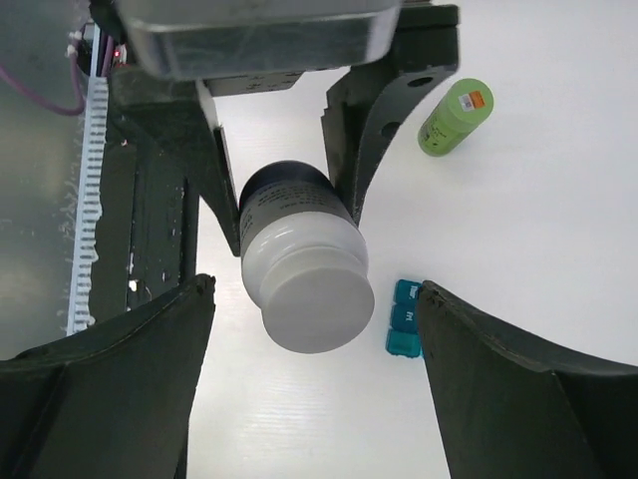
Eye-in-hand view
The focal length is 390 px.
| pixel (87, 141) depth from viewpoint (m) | 0.480 |
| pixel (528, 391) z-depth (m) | 0.068 |
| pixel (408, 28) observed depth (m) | 0.107 |
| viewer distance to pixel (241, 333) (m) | 0.463 |
